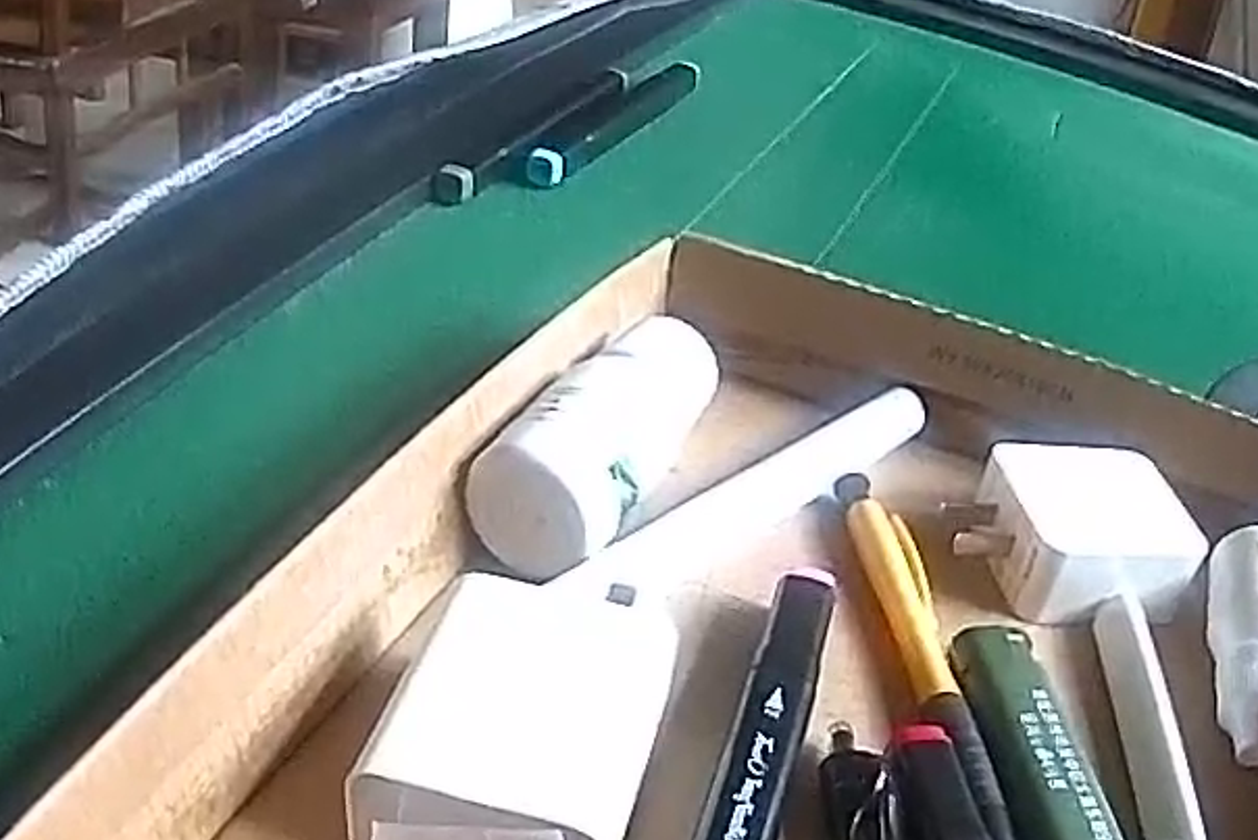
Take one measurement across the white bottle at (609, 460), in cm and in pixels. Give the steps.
Actual size ≈ 3.3 cm
Edges: (542, 393), (647, 498)
Size in pixels = √((647 − 542)² + (498 − 393)²) = 148 px
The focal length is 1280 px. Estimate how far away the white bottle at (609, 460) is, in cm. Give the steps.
Depth = focal length × actual size / size in pixels = 1280 × 3.3 / 148 = 28.5 cm
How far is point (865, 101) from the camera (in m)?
0.602
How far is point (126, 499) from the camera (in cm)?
30.0
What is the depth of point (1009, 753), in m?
0.244
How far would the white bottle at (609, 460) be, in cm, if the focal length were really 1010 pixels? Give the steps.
Depth = focal length × actual size / size in pixels = 1010 × 3.3 / 148 = 22.5 cm
